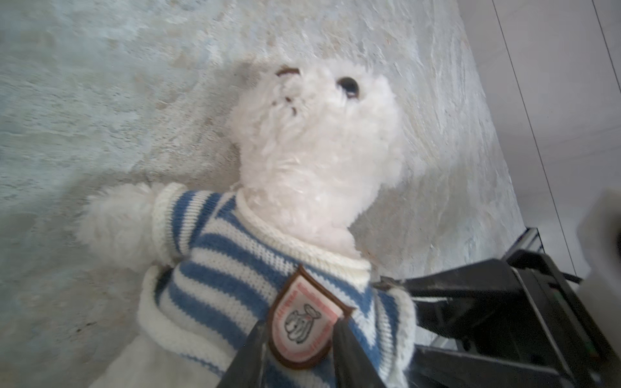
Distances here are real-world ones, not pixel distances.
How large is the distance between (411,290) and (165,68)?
0.768 ft

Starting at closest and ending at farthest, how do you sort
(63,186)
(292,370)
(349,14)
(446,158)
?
1. (292,370)
2. (63,186)
3. (349,14)
4. (446,158)

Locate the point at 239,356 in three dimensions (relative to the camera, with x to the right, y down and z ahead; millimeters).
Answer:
(-20, 46, 71)

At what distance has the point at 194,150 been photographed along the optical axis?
6.91 inches

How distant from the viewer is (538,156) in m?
0.518

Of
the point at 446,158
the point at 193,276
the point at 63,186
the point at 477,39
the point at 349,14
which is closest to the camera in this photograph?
the point at 193,276

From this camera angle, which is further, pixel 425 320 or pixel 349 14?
pixel 349 14

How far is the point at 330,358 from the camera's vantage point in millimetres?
93

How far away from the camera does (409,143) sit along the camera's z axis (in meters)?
0.330

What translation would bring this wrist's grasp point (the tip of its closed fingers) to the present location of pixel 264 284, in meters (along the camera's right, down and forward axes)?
(-0.016, -0.016, 0.009)

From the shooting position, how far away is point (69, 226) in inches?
5.24

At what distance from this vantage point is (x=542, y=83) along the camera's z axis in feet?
1.599

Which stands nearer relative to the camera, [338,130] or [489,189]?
[338,130]

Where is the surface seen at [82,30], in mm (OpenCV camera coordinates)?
(-152, -116, 152)

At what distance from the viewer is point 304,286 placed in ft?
0.330

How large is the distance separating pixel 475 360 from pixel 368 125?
12.0 cm

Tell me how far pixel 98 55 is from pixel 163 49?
4.3 centimetres

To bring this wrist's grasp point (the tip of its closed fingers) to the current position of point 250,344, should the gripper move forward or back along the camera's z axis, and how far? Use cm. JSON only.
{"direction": "back", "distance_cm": 1.7}

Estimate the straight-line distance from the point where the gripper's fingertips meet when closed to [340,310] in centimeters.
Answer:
2.1

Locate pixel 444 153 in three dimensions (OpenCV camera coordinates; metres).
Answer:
(0.255, -0.088, 0.380)

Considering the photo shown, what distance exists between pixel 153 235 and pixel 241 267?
57mm

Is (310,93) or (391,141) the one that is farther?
(391,141)

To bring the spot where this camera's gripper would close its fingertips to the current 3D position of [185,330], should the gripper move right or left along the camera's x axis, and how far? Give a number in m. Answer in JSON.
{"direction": "left", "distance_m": 0.055}

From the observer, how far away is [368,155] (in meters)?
0.130

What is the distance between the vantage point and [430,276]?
126 millimetres

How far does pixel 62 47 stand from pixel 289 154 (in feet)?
0.565

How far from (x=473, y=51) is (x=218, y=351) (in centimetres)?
79.8
